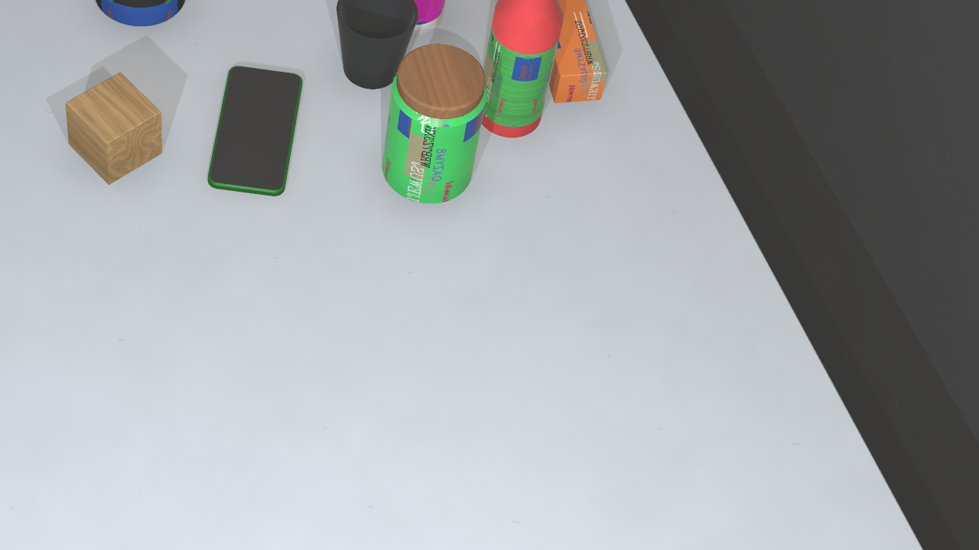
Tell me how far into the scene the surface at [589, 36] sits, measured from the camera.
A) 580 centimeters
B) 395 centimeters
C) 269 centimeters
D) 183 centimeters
D
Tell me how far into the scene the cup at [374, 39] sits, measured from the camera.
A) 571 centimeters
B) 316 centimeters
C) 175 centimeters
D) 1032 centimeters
C
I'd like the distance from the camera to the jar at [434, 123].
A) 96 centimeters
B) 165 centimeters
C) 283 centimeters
B
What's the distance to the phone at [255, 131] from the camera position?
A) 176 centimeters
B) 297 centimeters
A
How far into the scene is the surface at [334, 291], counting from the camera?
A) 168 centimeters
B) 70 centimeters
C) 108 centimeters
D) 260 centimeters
A
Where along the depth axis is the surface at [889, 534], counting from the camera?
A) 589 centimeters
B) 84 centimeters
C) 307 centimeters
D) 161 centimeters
D
